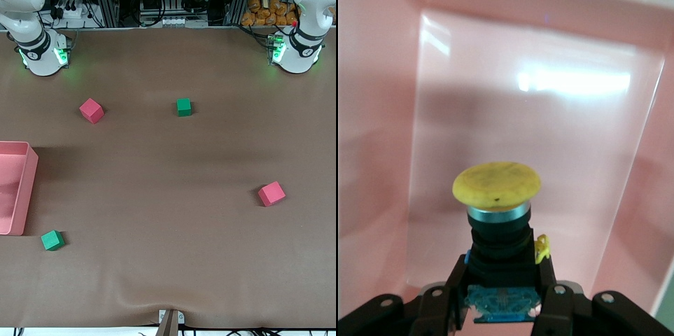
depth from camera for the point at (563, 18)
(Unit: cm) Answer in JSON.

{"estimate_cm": 19.3}

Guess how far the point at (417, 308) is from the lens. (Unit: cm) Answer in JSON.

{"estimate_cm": 11.5}

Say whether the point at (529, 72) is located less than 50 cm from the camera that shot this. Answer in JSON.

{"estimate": true}

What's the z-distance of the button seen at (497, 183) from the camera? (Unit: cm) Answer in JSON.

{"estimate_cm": 11.9}

